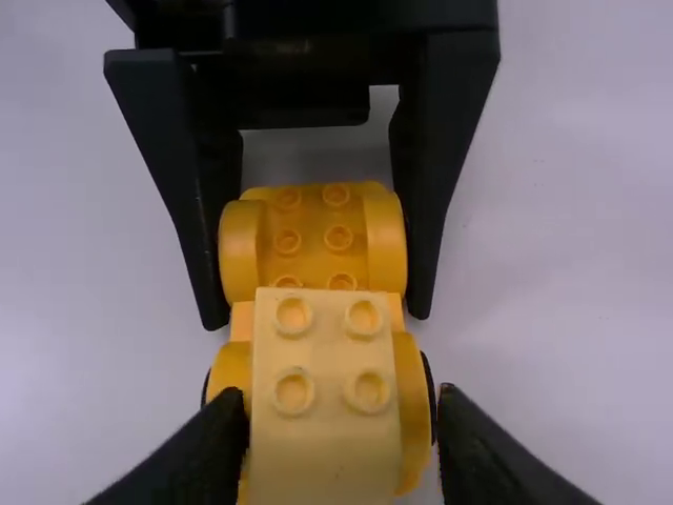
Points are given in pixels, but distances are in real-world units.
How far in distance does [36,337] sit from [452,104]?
15.5 centimetres

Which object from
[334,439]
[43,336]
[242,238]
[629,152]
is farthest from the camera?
[629,152]

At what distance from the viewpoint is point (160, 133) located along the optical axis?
105mm

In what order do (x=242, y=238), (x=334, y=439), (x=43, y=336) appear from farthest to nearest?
1. (x=43, y=336)
2. (x=242, y=238)
3. (x=334, y=439)

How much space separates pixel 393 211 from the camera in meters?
0.120

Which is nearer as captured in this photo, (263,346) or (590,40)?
(263,346)

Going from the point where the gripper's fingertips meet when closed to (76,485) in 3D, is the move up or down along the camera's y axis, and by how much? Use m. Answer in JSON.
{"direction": "down", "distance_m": 0.034}

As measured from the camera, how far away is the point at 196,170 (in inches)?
4.32

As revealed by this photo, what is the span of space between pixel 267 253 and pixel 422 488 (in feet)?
0.270

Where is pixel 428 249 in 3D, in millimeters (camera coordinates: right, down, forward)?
(26, -2, 121)

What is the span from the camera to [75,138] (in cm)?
17.9

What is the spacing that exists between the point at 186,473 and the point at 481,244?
123 millimetres

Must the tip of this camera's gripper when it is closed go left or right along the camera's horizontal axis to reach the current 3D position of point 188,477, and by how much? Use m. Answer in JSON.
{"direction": "left", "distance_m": 0.023}

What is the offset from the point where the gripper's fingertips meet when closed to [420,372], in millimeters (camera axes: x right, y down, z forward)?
(19, -7, 5)

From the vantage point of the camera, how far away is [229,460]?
0.081 metres

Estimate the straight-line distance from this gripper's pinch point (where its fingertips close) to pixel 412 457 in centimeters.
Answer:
2.1

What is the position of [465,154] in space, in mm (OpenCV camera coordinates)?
(34, -28, 110)

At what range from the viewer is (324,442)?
8.3 centimetres

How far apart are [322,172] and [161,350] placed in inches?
3.53

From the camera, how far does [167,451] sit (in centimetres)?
6.4

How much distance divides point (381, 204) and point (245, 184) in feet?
0.223

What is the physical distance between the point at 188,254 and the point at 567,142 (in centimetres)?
15.5

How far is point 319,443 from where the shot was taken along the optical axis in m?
0.083

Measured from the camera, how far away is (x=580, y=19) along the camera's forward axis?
20.1cm

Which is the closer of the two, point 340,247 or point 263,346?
point 263,346

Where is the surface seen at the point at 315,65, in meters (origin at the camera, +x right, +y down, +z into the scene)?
(-0.006, -0.055, 0.117)
